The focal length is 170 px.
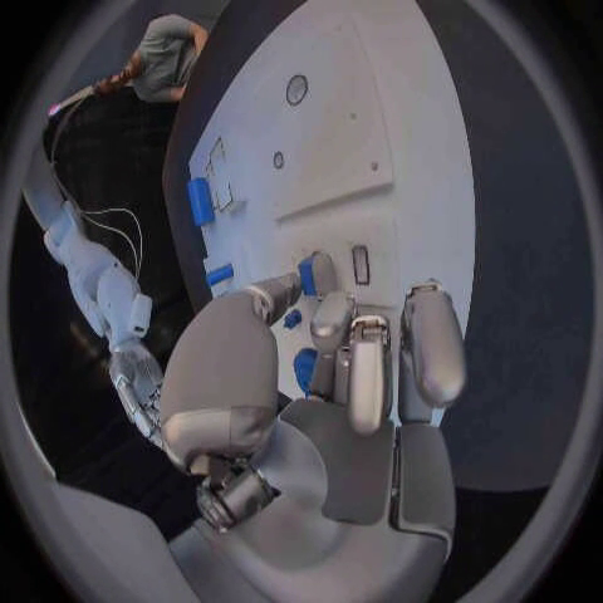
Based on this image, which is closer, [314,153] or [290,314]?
[314,153]

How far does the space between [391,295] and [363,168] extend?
7.3cm

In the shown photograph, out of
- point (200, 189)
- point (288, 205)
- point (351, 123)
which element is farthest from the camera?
point (200, 189)

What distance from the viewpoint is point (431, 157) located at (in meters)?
0.071

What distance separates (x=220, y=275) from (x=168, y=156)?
0.417 m

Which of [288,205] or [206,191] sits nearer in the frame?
[288,205]

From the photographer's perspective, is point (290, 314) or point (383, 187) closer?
point (383, 187)

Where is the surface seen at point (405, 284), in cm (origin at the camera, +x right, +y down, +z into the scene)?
(7.3, -1.0, 10.8)

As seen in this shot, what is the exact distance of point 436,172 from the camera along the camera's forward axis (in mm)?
72

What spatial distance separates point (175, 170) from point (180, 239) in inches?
6.10

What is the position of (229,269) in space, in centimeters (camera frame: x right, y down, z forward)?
(-10.0, -3.5, 21.6)

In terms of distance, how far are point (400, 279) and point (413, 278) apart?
1.0 centimetres

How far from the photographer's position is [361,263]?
0.117 m

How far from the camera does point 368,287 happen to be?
119mm

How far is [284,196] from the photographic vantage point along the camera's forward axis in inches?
5.41

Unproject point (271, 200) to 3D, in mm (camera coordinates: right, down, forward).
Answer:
(-29, -77, 149)

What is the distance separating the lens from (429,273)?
0.311 ft

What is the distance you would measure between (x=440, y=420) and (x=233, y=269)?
0.283 metres

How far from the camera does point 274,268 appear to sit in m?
0.178

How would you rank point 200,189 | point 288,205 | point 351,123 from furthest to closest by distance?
point 200,189, point 288,205, point 351,123

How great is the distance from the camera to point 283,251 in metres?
0.163

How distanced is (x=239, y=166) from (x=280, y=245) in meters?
0.092

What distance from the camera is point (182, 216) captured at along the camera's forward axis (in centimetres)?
33.9
